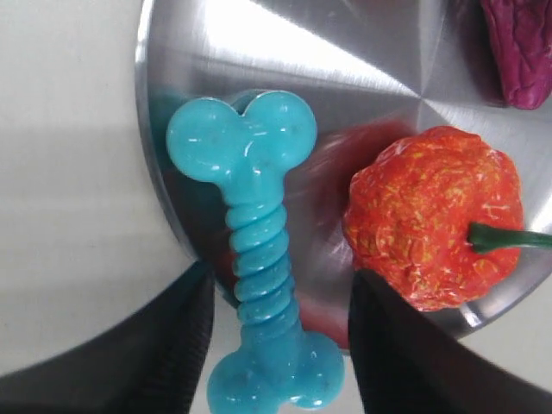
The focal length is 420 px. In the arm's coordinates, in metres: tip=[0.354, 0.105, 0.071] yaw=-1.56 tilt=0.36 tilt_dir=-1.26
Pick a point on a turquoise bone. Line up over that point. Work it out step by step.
Turquoise bone: at (259, 250)
Going straight down, the gripper lands at: (233, 245)
Error right in the picture ≈ 0.009 m
Error up in the picture ≈ -0.001 m
Picture right, in the arm's axes = (cos(yaw), sin(yaw)) = (cos(-1.56), sin(-1.56)) = (0.011, -1.000)
Picture up, in the arm's axes = (-sin(yaw), cos(yaw)) = (1.000, 0.011)
Move = error right · picture right + error up · picture up = 0.009 · (0.011, -1.000) + (-0.001) · (1.000, 0.011) = (-0.001, -0.009) m
New position = tip + move = (0.354, 0.105) + (-0.001, -0.009) = (0.353, 0.096) m
Length of the move = √((-0.001)² + (-0.009)²) = 0.009 m
Lined up before moving (within 0.02 m)? 0.009 < 0.02, so yes
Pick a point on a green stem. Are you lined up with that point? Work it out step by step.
Green stem: at (496, 238)
Going straight down, the gripper lands at: (233, 245)
Error right in the picture ≈ 0.095 m
Error up in the picture ≈ 0.005 m
Picture right, in the arm's axes = (cos(yaw), sin(yaw)) = (cos(-1.56), sin(-1.56)) = (0.011, -1.000)
Picture up, in the arm's axes = (-sin(yaw), cos(yaw)) = (1.000, 0.011)
Move = error right · picture right + error up · picture up = 0.095 · (0.011, -1.000) + 0.005 · (1.000, 0.011) = (0.006, -0.095) m
New position = tip + move = (0.354, 0.105) + (0.006, -0.095) = (0.360, 0.010) m
Length of the move = √(0.006² + (-0.095)²) = 0.095 m
Lined up (within 0.02 m)? 0.095 ≥ 0.02, so no
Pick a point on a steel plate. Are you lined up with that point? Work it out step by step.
Steel plate: at (259, 53)
Going straight down, the gripper lands at: (233, 245)
Error right in the picture ≈ 0.020 m
Error up in the picture ≈ 0.073 m
Picture right, in the arm's axes = (cos(yaw), sin(yaw)) = (cos(-1.56), sin(-1.56)) = (0.011, -1.000)
Picture up, in the arm's axes = (-sin(yaw), cos(yaw)) = (1.000, 0.011)
Move = error right · picture right + error up · picture up = 0.020 · (0.011, -1.000) + 0.073 · (1.000, 0.011) = (0.073, -0.019) m
New position = tip + move = (0.354, 0.105) + (0.073, -0.019) = (0.427, 0.086) m
Length of the move = √(0.073² + (-0.019)²) = 0.075 m
Lined up (within 0.02 m)? 0.075 ≥ 0.02, so no
